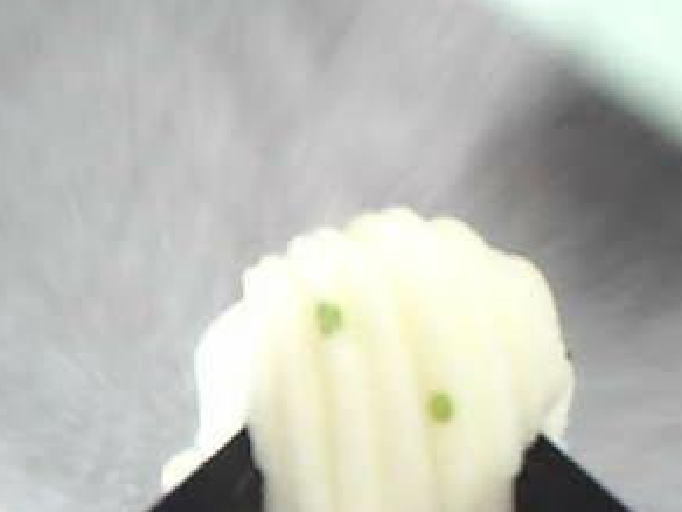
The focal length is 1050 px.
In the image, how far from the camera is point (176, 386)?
220 mm

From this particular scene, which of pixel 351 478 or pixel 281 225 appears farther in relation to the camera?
pixel 281 225

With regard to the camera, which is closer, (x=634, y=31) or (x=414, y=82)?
(x=634, y=31)

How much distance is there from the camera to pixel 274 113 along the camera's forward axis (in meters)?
0.207

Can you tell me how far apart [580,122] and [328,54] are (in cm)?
5.1

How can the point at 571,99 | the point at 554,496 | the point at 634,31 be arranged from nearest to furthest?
1. the point at 554,496
2. the point at 634,31
3. the point at 571,99

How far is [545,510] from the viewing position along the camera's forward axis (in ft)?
0.321

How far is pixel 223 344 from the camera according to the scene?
0.121 m

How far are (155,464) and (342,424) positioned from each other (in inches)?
4.99

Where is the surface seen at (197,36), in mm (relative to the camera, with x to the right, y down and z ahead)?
(-28, -43, 205)

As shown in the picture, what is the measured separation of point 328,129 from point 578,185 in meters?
0.050

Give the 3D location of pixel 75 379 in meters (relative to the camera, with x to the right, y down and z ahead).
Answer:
(-0.055, 0.026, 0.222)

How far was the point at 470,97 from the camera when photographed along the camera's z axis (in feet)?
0.662

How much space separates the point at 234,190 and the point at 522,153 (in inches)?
2.26

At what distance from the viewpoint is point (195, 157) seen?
0.210m

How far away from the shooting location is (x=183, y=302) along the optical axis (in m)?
0.217

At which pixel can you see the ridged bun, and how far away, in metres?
(386, 482), 0.106 metres

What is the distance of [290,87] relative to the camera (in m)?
0.205
